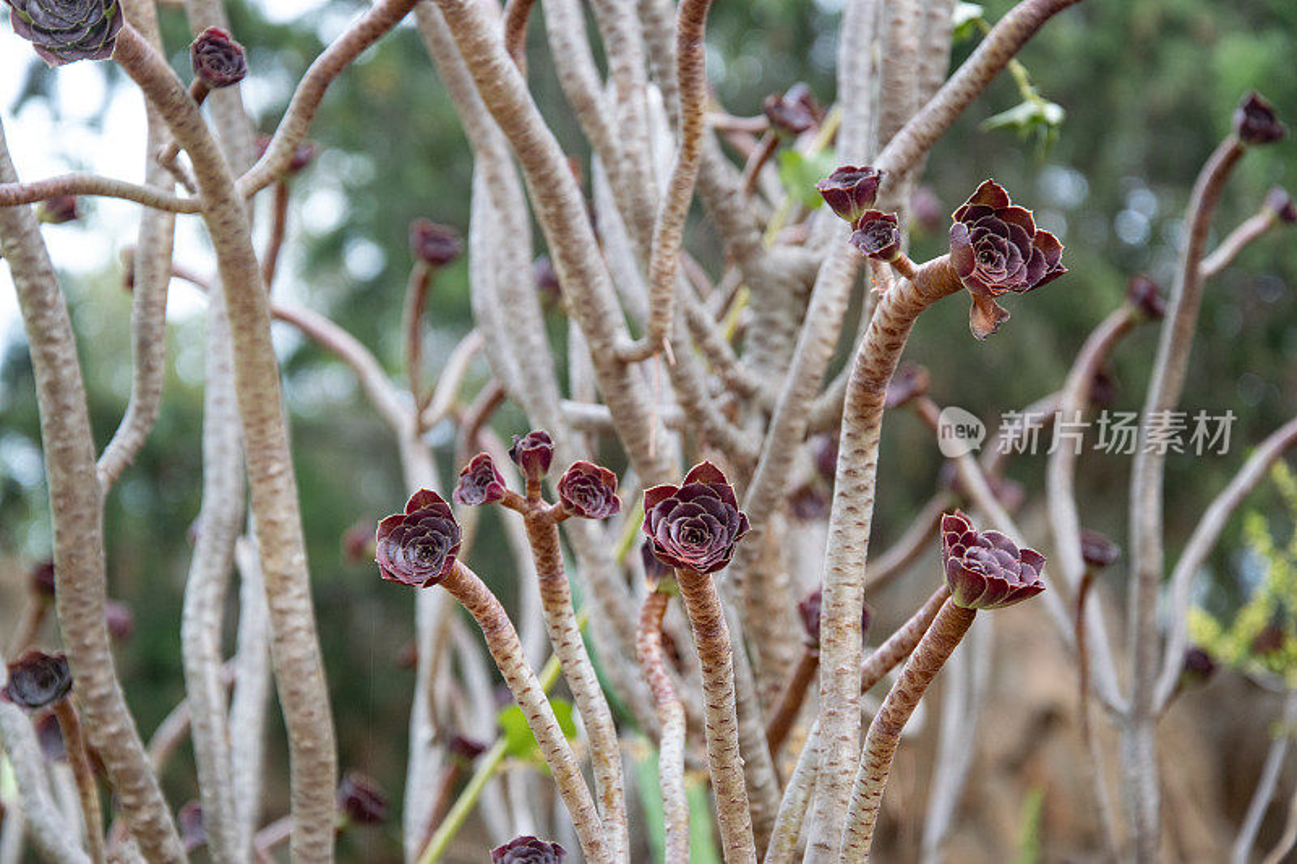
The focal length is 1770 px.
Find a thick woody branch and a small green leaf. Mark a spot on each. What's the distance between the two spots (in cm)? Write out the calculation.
Thick woody branch: at (263, 454), depth ≈ 142.5 cm
Small green leaf: at (524, 731), depth ≈ 163.5 cm
Offset in the image plane ≈ 32.5 cm
Depth offset = 163.5 - 142.5 = 21.0 cm
Distance = sqrt(offset in the image plane^2 + depth offset^2) = sqrt(32.5^2 + 21.0^2) = 38.7 cm
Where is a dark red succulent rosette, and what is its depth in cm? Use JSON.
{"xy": [999, 253], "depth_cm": 105.3}
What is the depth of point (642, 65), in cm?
162.9
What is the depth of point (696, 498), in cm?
108.5
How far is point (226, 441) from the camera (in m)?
1.712
